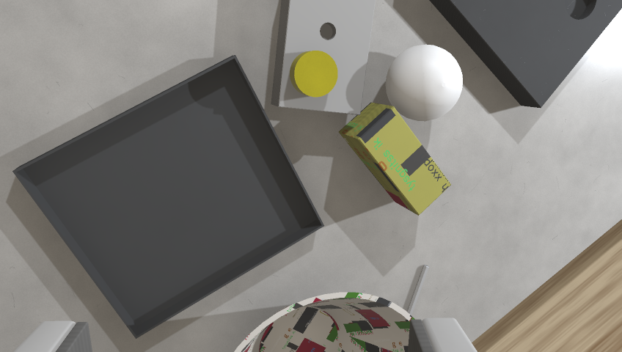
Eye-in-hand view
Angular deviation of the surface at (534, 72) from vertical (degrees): 90
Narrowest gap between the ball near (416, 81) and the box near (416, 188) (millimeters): 5
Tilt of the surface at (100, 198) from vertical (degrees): 90
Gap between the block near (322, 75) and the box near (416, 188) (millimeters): 6
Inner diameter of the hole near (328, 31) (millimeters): 12
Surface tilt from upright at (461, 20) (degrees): 1
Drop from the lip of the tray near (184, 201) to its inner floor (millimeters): 15
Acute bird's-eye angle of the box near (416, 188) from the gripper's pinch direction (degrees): 50
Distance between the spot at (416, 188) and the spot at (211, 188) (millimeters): 155
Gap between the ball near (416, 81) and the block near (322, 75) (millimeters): 18
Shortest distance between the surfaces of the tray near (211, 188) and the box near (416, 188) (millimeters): 47
